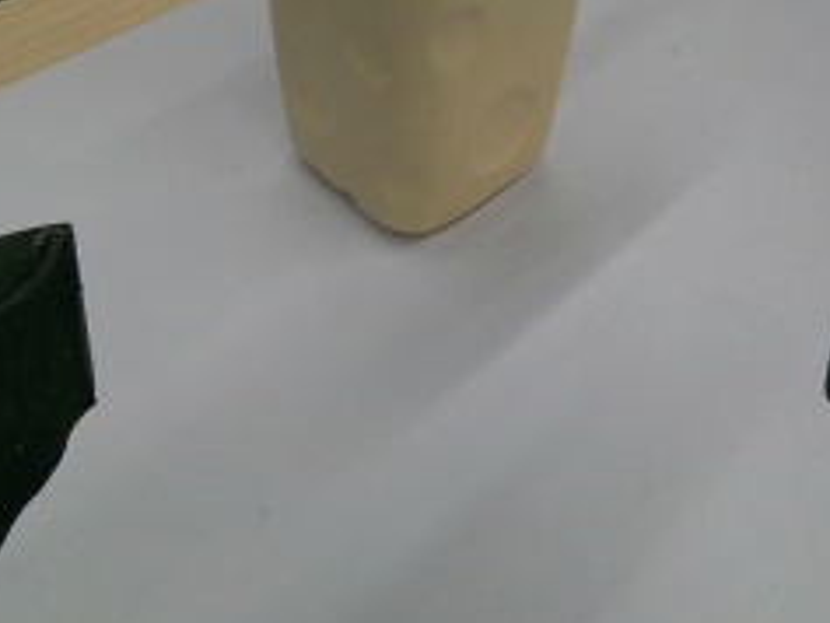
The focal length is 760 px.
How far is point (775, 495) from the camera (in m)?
0.221
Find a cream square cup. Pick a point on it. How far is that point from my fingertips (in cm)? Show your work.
Where the fingertips would meet: at (471, 299), depth ~ 11.4 cm
Cream square cup: at (418, 47), depth ~ 20.8 cm
Forward = object depth - fingertip depth = 20.8 - 11.4 = 9.4 cm
Right of the fingertips ~ -0.6 cm
Down from the fingertips ~ -6.3 cm
Distance = sqrt(forward**2 + right**2 + down**2) = sqrt(9.4**2 + (-0.6)**2 + (-6.3)**2) = 11.3 cm
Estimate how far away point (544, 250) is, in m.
0.277
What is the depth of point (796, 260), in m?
0.275
